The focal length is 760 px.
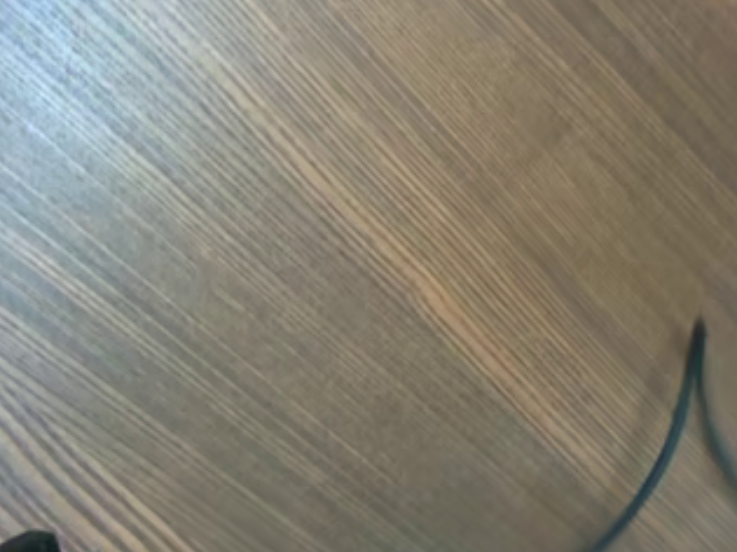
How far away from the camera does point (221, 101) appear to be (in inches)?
11.29

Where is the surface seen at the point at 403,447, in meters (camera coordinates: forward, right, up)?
(0.299, 0.014, -0.068)

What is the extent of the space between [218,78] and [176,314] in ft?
0.287

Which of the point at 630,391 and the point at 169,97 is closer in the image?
the point at 169,97

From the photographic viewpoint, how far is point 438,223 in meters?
0.302

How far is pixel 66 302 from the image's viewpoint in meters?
0.276

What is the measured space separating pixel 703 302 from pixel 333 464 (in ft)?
0.578

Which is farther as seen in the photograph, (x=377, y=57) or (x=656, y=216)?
(x=656, y=216)

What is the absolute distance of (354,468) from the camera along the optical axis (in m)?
0.295

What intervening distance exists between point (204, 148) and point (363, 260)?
0.234ft

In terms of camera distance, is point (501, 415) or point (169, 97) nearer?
point (169, 97)

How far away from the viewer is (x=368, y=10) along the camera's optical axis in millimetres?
298

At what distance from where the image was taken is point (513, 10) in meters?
0.309

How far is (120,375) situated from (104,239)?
1.91 inches

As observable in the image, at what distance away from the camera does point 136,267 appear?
0.281 m

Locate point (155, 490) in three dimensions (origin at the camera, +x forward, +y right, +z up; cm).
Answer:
(28.1, -7.7, -7.8)

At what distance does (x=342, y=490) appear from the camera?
0.294 meters
